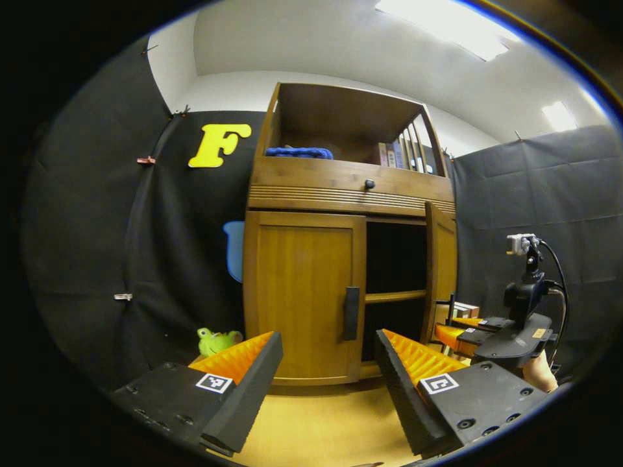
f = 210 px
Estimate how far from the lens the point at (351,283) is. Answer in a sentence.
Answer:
Its depth is about 472 millimeters.
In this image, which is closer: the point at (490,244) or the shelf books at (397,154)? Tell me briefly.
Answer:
The shelf books at (397,154), by the look of it.
